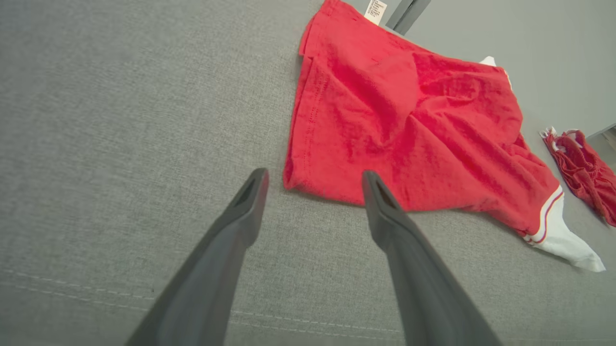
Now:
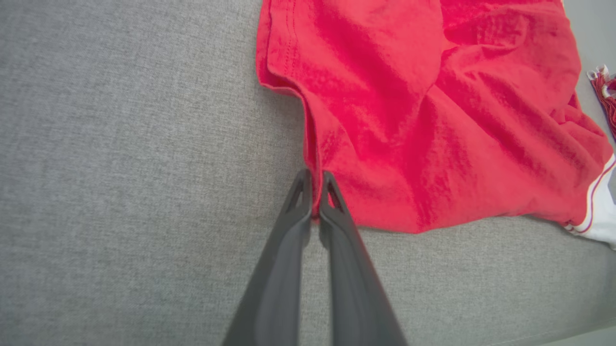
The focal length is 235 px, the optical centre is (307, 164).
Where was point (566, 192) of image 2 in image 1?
[520, 208]
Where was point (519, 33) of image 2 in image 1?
[474, 90]
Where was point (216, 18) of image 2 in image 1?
[267, 57]
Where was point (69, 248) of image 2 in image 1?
[154, 182]
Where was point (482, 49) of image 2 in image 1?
[447, 99]
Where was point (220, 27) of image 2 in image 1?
[269, 63]
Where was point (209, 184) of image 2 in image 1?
[256, 157]
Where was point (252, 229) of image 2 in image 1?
[282, 193]
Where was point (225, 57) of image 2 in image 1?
[272, 81]
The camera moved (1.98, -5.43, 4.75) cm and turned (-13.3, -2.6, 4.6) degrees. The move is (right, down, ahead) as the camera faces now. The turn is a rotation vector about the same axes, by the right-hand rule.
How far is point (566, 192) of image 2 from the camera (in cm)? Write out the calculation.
Same point in image 1: (520, 208)
Lens distortion: too large to triangulate
Estimated depth ~ 19.8 cm
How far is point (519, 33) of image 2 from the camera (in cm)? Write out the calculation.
Same point in image 1: (474, 90)
Lens distortion: too large to triangulate
Estimated depth ~ 19.7 cm
